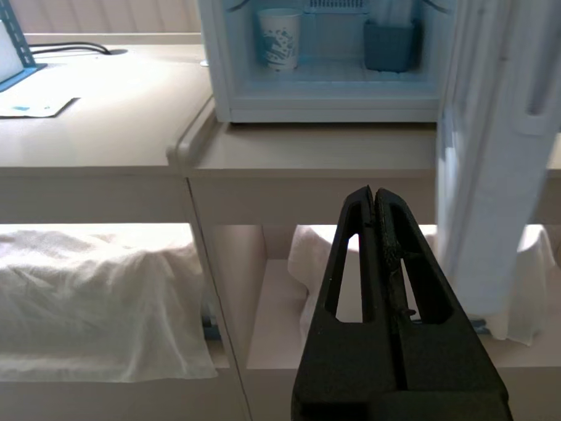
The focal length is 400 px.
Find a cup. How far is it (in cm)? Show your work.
Location: (280, 20)
Edges: (262, 39), (298, 39)
Size in the image = 298 - 262 = 36 px
Actual size ≈ 6.0 cm
Depth = focal length · actual size / size in the image = 400 · 6.0 / 36 = 66.7 cm
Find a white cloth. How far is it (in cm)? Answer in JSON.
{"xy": [74, 296], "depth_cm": 83.3}
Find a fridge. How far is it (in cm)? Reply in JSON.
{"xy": [488, 85], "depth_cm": 22.1}
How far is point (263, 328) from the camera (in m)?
0.935
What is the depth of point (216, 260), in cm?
67.6
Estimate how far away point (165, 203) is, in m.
0.584
